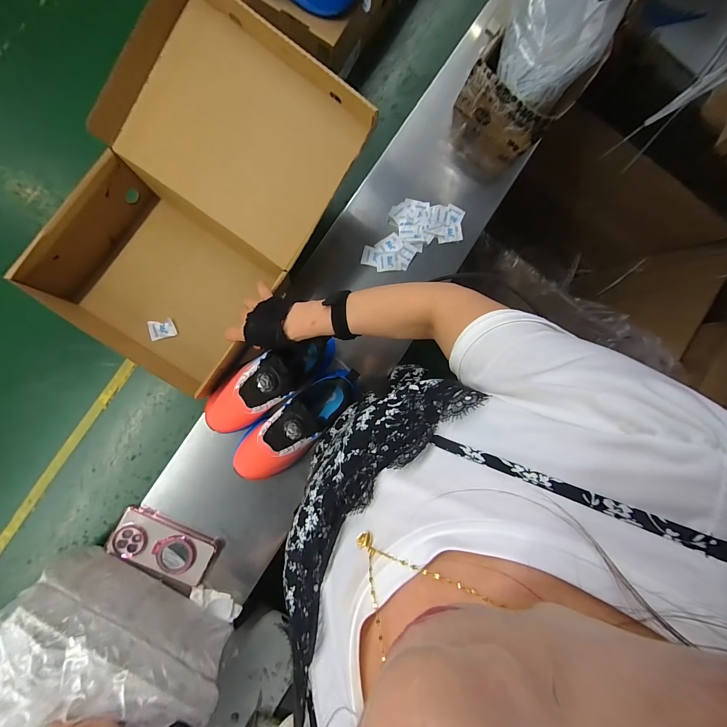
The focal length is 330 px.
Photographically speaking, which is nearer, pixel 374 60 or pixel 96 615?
pixel 96 615

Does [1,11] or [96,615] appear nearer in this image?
[96,615]

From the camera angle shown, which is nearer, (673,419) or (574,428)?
(673,419)

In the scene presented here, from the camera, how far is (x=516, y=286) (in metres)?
0.791

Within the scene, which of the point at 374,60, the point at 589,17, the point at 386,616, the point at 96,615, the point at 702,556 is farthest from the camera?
the point at 374,60

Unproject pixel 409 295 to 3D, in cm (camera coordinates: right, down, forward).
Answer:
(4.9, -7.3, 35.3)

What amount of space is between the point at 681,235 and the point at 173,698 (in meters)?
1.432

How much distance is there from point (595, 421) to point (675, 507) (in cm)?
4.6

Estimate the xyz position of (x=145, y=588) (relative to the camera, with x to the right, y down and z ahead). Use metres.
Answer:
(-0.342, 0.354, 0.514)

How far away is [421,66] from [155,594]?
104.9cm

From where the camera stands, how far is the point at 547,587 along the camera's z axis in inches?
5.99

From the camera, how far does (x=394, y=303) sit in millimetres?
362

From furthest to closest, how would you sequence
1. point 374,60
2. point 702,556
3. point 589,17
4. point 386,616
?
point 374,60
point 589,17
point 386,616
point 702,556

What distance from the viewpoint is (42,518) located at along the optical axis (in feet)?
1.783

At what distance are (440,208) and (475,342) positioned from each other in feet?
1.400

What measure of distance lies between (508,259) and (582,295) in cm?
70.4

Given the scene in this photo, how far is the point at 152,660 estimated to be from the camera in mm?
437

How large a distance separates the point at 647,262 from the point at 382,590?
125.2 cm

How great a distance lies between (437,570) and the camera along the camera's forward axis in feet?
0.580

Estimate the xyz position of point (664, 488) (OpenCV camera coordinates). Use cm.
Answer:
(13.5, 5.6, 14.7)

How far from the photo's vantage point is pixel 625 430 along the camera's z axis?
0.527 feet

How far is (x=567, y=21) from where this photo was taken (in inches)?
20.63

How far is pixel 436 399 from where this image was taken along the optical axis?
0.858 ft
